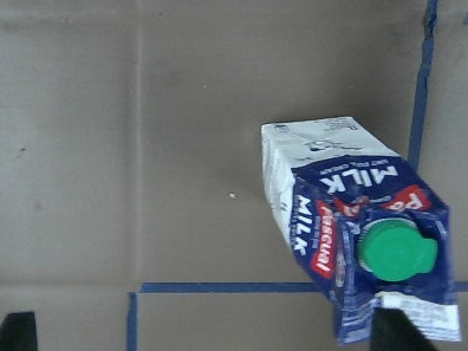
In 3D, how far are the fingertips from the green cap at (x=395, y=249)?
158 mm
